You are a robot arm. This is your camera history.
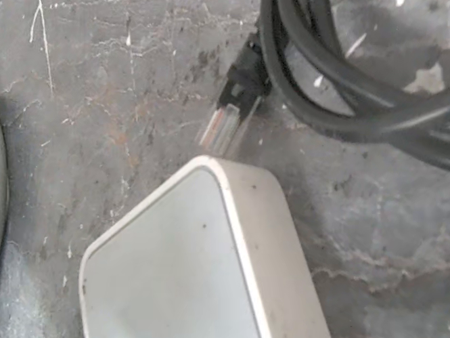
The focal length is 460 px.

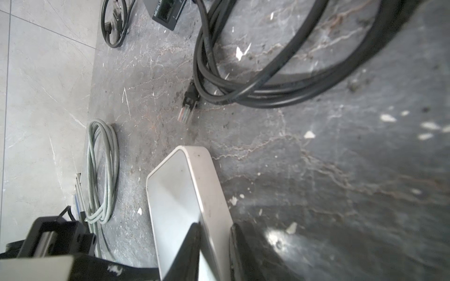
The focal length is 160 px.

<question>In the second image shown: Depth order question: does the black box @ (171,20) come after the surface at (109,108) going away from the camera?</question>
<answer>No.</answer>
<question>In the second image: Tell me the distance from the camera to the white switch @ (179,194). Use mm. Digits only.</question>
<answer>105</answer>
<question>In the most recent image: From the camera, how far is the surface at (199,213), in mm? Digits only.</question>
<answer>92</answer>
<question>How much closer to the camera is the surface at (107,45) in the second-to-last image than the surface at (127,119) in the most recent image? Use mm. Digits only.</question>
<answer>40</answer>
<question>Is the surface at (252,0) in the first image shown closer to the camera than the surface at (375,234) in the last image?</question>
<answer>No.</answer>
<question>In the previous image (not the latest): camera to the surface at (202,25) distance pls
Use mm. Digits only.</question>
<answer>162</answer>
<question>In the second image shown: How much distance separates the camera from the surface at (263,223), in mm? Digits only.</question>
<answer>90</answer>
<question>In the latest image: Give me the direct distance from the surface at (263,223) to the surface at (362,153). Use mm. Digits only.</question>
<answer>57</answer>
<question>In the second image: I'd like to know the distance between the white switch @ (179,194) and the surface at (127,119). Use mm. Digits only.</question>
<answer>201</answer>
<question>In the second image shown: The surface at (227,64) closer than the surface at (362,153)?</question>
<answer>No.</answer>
